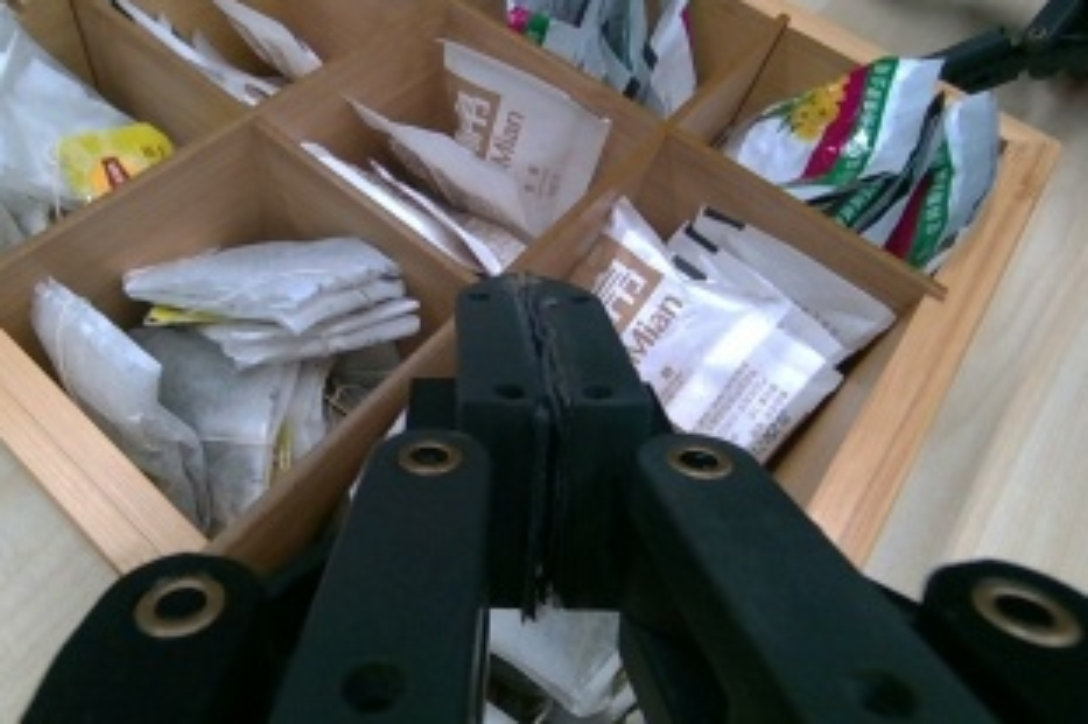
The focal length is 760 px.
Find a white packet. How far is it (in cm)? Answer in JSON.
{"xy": [106, 365], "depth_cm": 13.4}
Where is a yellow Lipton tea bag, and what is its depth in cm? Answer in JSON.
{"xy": [106, 155], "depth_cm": 17.4}
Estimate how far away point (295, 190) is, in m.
0.175
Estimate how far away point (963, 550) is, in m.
0.211
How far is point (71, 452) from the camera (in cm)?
12.2
